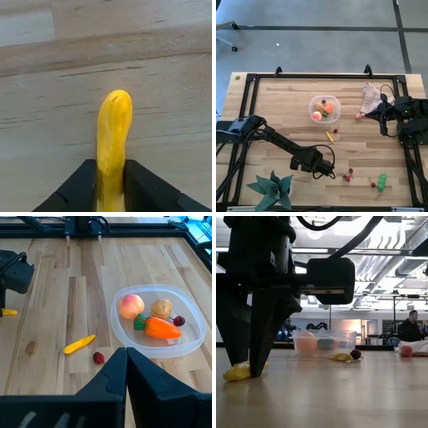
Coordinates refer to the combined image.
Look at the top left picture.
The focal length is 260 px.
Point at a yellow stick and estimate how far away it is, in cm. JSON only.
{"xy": [112, 154], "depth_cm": 9.8}
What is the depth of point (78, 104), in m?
0.100
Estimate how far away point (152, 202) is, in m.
0.070
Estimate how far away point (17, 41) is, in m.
0.091
